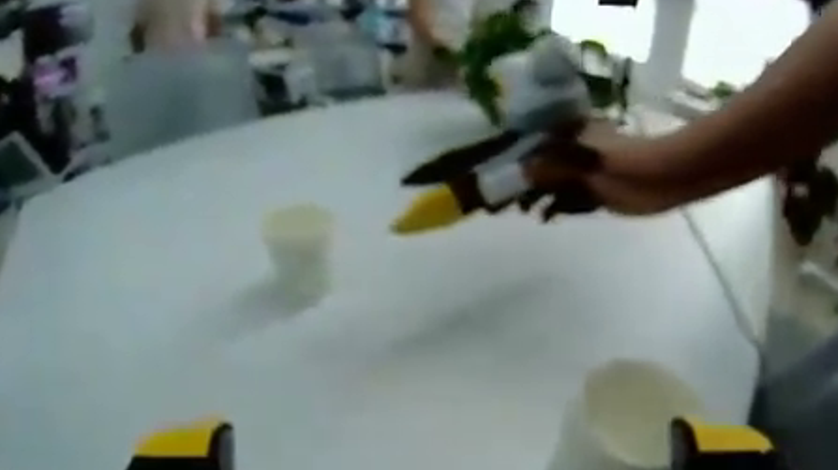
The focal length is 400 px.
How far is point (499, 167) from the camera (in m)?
0.27
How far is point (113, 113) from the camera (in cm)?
69.4
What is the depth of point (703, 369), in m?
0.34
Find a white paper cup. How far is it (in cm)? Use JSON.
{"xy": [299, 231], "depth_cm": 36.0}
